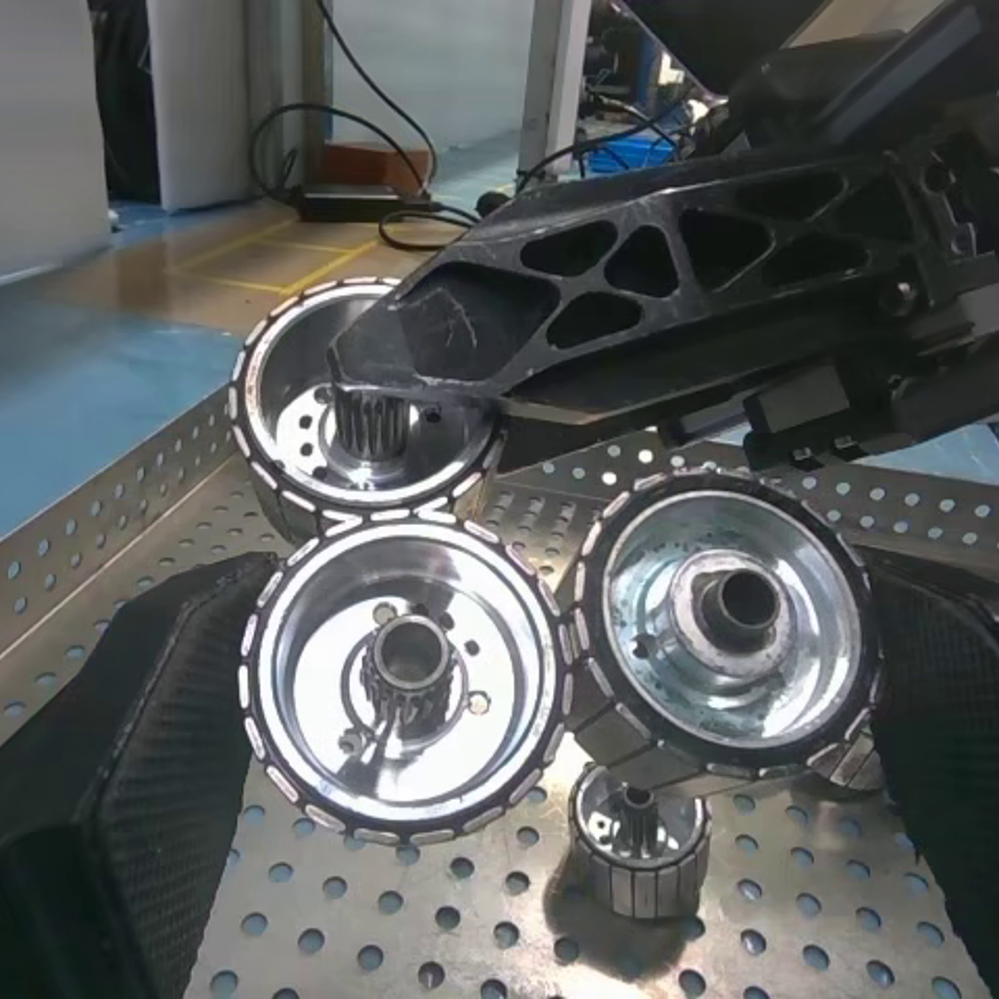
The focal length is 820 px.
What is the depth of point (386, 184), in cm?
94.7
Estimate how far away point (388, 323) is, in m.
0.097
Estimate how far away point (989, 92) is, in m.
0.094
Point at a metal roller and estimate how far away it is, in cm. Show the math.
Location: (723, 625)
Opposite edges: (726, 473), (726, 787)
Size in the image = 787 - 473 = 314 px
Real size: about 3.4 cm
Distance from the camera = focal length * real size / size in the image = 820 * 3.4 / 314 = 8.9 cm
